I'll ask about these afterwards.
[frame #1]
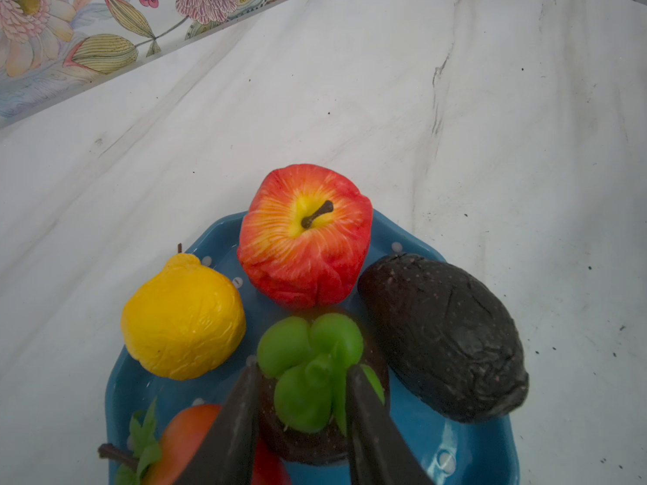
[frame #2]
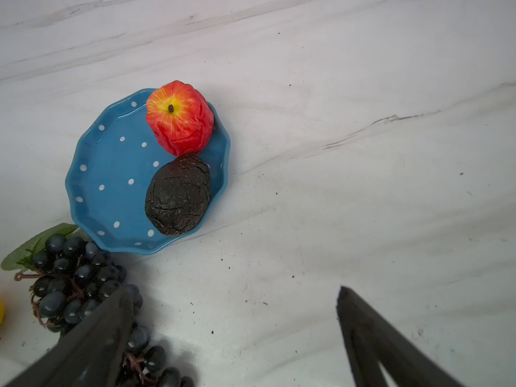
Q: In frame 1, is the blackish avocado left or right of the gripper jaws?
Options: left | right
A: right
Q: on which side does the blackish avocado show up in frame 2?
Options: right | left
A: left
